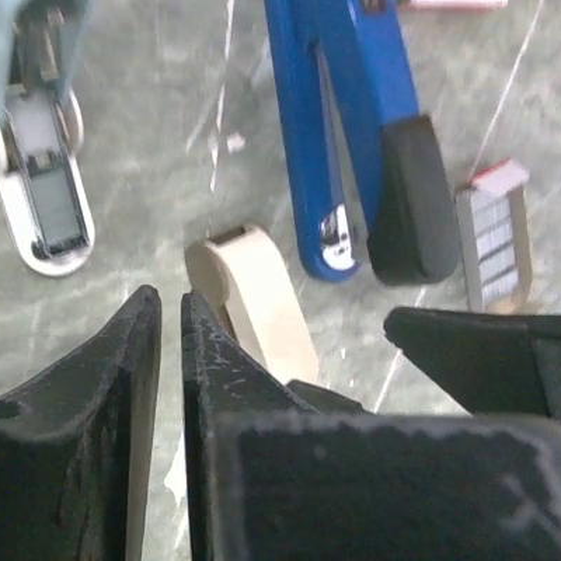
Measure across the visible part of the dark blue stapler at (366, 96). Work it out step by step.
Physical size ≈ 5.4 cm
Opposite edges: (279, 109), (414, 90)
Size in the image = sqrt((414 - 279)^2 + (109 - 90)^2) = 136 px
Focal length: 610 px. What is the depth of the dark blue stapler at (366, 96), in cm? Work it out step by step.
Distance from the camera = focal length * physical size / size in the image = 610 * 5.4 / 136 = 24.2 cm
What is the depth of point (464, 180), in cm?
32.2
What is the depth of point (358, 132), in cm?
22.7
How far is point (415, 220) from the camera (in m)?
0.22
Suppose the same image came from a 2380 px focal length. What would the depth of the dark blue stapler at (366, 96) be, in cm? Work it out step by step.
Distance from the camera = focal length * physical size / size in the image = 2380 * 5.4 / 136 = 94.5 cm
